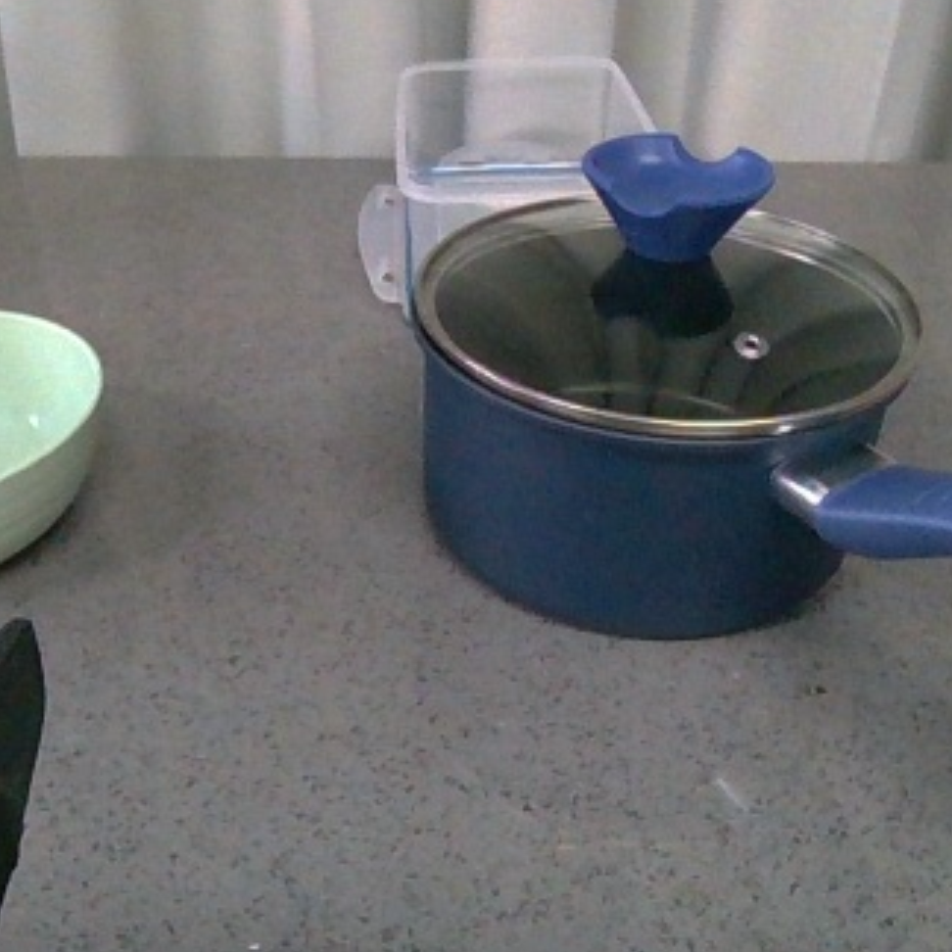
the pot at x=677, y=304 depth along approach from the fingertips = 10.5 in
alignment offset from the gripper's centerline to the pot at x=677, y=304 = right 3.1 in; down 3.8 in
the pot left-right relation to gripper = right
